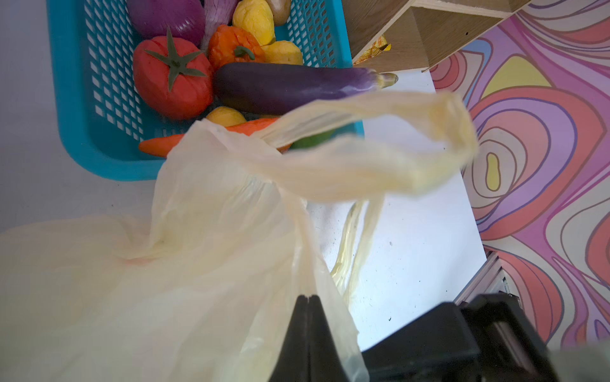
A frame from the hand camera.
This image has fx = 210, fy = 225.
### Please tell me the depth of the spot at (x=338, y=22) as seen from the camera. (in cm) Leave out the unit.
26.9

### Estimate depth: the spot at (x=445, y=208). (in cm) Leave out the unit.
50.6

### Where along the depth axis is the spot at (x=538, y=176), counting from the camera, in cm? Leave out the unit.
48.4

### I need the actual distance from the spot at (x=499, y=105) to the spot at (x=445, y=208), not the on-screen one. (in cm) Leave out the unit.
26.5

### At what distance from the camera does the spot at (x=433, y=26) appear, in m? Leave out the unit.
0.488

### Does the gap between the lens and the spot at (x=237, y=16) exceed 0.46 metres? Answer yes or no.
no

